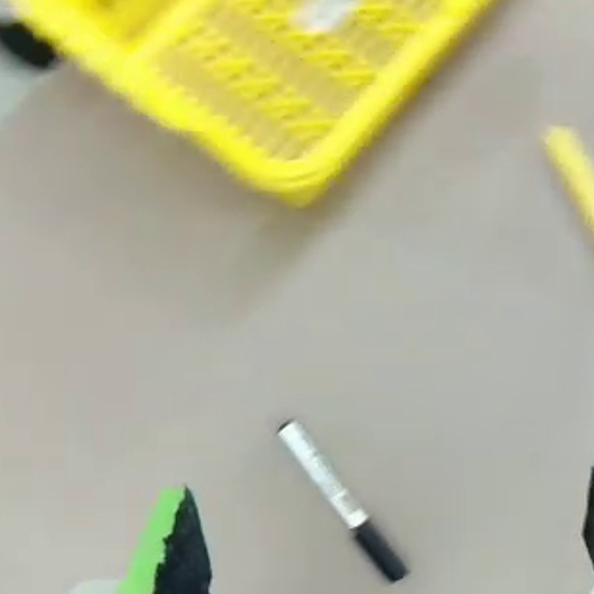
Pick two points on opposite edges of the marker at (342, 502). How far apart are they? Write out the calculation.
Actual size ~ 13.7 cm
Edge pixels: (285, 425), (400, 580)
Apparent size = sqrt((400 - 285)**2 + (580 - 425)**2) = 193 px
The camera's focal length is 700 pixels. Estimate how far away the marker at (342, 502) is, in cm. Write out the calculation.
Depth = focal length * actual size / apparent size = 700 * 13.7 / 193 = 49.7 cm
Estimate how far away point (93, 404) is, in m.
0.476
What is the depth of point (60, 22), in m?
0.325
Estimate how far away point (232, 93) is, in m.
0.517
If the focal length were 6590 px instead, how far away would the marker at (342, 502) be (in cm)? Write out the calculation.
Depth = focal length * actual size / apparent size = 6590 * 13.7 / 193 = 467.8 cm
